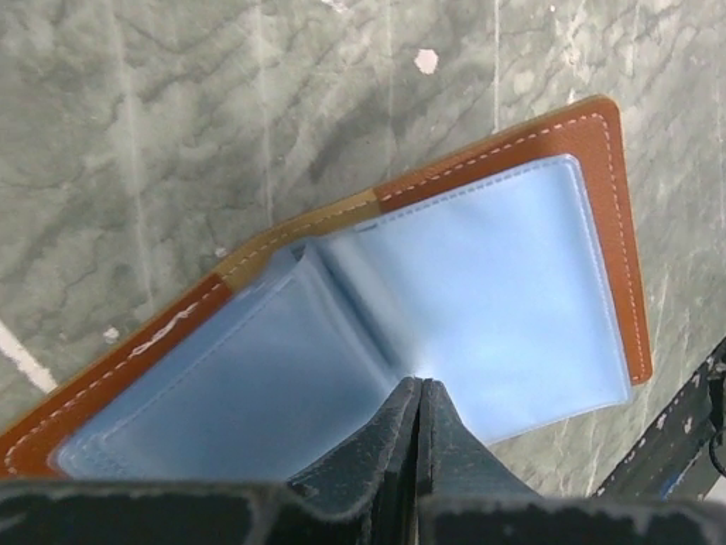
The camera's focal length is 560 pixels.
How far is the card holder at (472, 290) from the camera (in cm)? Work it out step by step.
Actual size ≈ 12.5 cm
Edges: (69, 439), (604, 273)
Size in pixels = √((604 − 69)² + (439 − 273)²) = 560 px
Distance = focal length × actual size / size in pixels = 560 × 12.5 / 560 = 12.5 cm
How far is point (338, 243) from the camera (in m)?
0.129
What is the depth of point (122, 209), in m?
0.112
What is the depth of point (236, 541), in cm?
3.2
